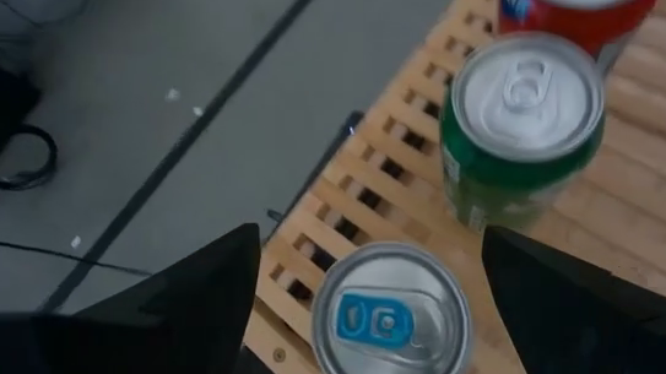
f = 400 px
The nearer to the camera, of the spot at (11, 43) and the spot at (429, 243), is the spot at (429, 243).
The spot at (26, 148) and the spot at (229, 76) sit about 3.3 feet from each other.
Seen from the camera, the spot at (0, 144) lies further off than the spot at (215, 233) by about 1.2 feet.
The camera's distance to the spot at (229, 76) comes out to 5.5 feet.
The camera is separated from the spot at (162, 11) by 6.2 feet.
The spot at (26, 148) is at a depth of 6.0 feet.
